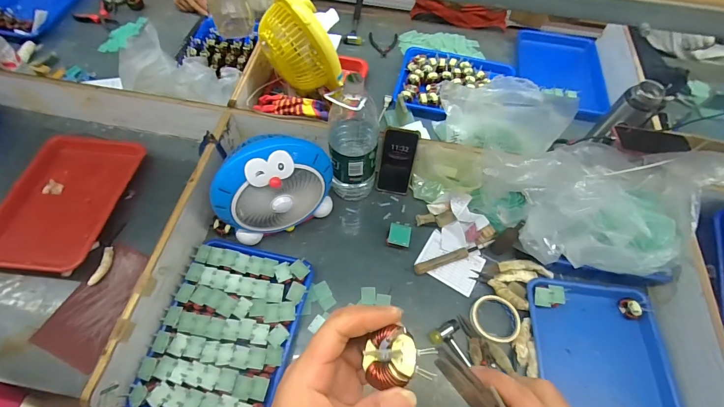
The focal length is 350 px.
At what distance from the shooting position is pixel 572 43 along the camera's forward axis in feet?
3.746

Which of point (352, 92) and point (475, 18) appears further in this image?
point (475, 18)

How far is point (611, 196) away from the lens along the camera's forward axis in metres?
0.685

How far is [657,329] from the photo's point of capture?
0.707 m

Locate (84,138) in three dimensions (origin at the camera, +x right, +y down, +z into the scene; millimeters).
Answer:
(-711, -166, 905)

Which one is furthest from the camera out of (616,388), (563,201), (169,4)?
(169,4)

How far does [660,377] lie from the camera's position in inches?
26.24

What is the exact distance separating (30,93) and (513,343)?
136.5cm

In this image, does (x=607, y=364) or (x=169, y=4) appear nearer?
(x=607, y=364)

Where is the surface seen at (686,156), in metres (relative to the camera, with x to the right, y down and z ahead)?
(0.609, -0.088, 0.662)

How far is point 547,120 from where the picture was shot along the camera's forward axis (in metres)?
0.781

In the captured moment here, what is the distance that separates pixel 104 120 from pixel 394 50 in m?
0.868

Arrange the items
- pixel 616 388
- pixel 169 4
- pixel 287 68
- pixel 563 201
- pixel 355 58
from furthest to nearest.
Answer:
pixel 169 4 → pixel 355 58 → pixel 287 68 → pixel 616 388 → pixel 563 201

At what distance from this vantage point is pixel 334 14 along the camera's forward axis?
48.26 inches

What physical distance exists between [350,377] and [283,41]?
77.1 cm

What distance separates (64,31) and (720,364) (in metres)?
1.903

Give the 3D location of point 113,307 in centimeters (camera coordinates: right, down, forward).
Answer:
(-50.0, 21.1, 71.1)

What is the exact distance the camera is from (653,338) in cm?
70.4

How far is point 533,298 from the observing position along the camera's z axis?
28.24 inches

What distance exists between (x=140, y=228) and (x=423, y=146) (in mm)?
683

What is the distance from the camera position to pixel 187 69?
2.738 feet

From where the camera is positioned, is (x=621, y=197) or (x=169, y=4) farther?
(x=169, y=4)

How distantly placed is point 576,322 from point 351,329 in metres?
0.660
